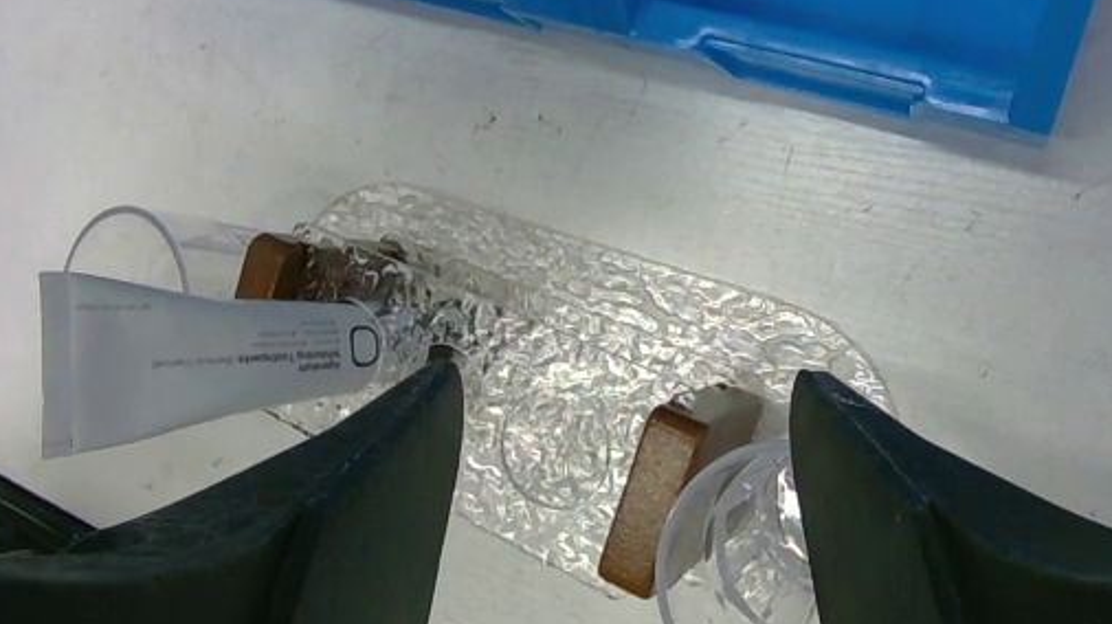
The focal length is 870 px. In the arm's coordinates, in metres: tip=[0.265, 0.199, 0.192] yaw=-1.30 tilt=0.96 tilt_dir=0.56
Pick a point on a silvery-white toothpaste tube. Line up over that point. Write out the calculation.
Silvery-white toothpaste tube: pixel (143, 363)
Where the gripper would land: (822, 343)
Error right in the image: about -0.166 m
Error up in the image: about -0.004 m
Image right, in the arm's axes = (cos(yaw), sin(yaw)) = (cos(-1.30), sin(-1.30)) = (0.267, -0.964)
Image up, in the arm's axes = (-sin(yaw), cos(yaw)) = (0.964, 0.267)
Move = error right * image right + error up * image up = -0.166 * (0.267, -0.964) + (-0.004) * (0.964, 0.267) = (-0.048, 0.159) m
New position = tip + move = (0.265, 0.199) + (-0.048, 0.159) = (0.217, 0.358) m
Length of the move = sqrt((-0.048)^2 + 0.159^2) = 0.166 m
Already lined up (within 0.02 m)? 0.166 >= 0.02, so no
